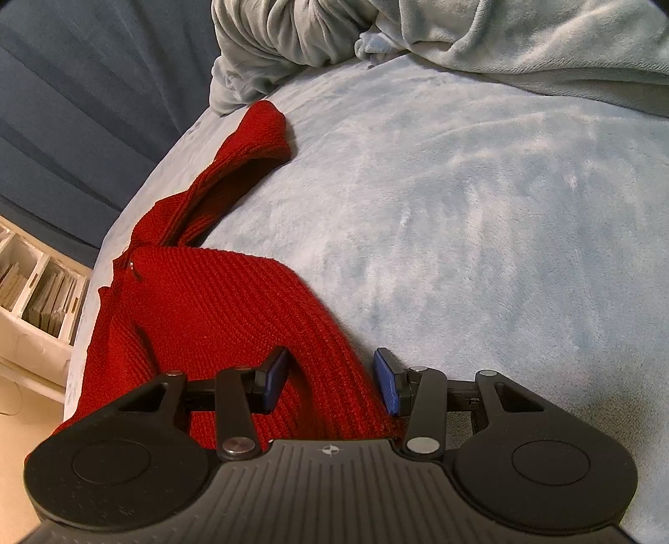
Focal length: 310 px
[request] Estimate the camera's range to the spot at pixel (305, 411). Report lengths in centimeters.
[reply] About 13.7 centimeters.
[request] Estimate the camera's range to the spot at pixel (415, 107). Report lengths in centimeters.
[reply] About 25.0 centimeters.
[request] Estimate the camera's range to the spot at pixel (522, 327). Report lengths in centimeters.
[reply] About 12.6 centimeters.
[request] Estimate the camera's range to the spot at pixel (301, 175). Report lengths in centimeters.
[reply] About 30.5 centimeters.
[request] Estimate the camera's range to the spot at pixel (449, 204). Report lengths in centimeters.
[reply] About 18.2 centimeters.
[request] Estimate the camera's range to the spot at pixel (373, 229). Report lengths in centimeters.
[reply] About 21.0 centimeters.
